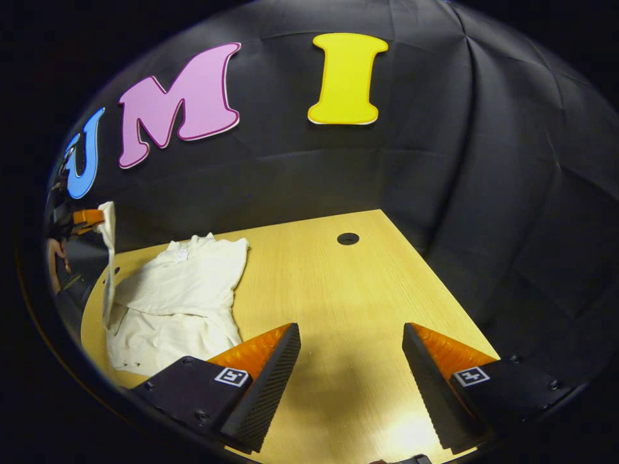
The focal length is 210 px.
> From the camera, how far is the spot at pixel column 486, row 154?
35.9 cm
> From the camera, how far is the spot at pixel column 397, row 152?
48.7 cm
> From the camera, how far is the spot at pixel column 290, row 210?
57.8 cm
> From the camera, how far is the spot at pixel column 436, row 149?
46.2 cm
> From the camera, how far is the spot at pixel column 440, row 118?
41.0 cm
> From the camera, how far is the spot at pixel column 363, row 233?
50.9 cm
